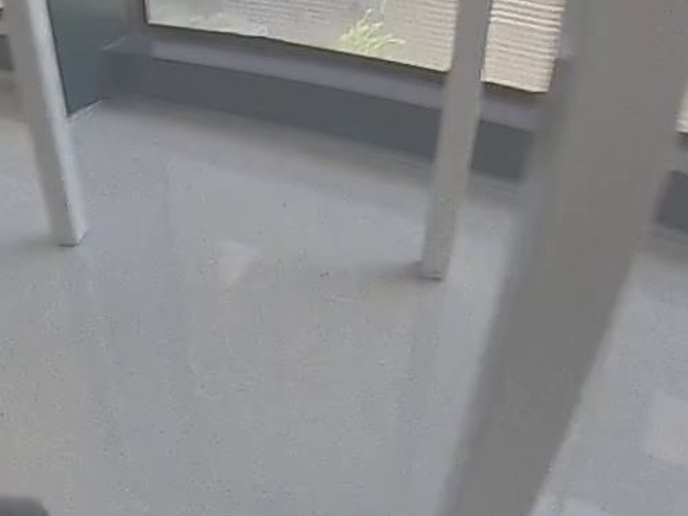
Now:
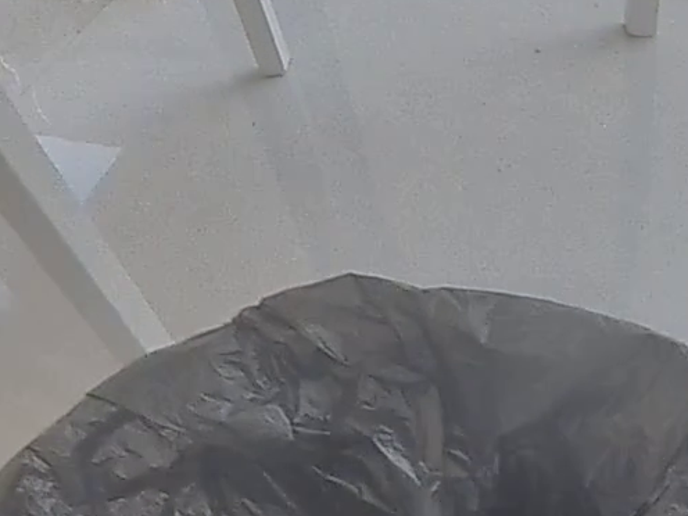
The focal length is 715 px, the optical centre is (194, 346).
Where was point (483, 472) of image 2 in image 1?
out of view
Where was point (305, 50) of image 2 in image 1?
[107, 226]
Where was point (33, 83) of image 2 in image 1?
out of view
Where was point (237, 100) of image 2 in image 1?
[25, 261]
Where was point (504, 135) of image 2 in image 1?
[262, 355]
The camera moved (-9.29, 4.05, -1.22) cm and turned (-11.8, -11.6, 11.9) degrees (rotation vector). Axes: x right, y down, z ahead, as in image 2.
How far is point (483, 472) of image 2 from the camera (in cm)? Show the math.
Match in image 1: out of view, so can't triangulate
Estimated depth ≈ 16.5 cm
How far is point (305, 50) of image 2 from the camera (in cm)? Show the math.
Match in image 1: (107, 226)
Lens distortion: too large to triangulate
Estimated depth ≈ 65.5 cm
